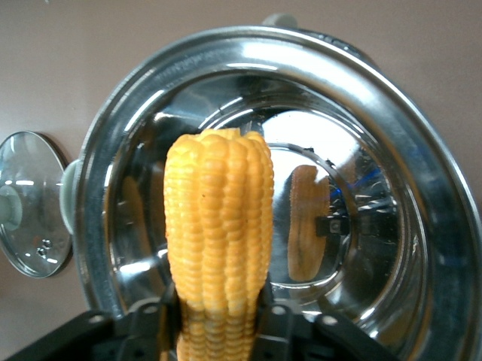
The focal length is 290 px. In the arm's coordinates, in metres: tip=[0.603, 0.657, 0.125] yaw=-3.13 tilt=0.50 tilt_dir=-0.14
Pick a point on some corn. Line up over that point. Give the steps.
Corn: at (218, 173)
Spot straight below the gripper: (288, 242)
Gap right in the picture ≈ 0.028 m, after correcting for the viewing angle (in raw pixels, the point is left of the landing spot)
Gap up in the picture ≈ 0.066 m
Picture right, in the arm's axes = (cos(yaw), sin(yaw)) = (cos(-3.13), sin(-3.13)) = (-1.000, -0.012)
Picture up, in the arm's axes = (-sin(yaw), cos(yaw)) = (0.012, -1.000)
Move = gap right × picture right + gap up × picture up = 0.028 × (-1.000, -0.012) + 0.066 × (0.012, -1.000) = (-0.027, -0.066) m
New position = tip + move = (0.603, 0.657) + (-0.027, -0.066) = (0.576, 0.591) m
Length of the move = √((-0.027)² + (-0.066)²) = 0.071 m
Lined up before moving (within 0.02 m)? 0.071 ≥ 0.02, so no
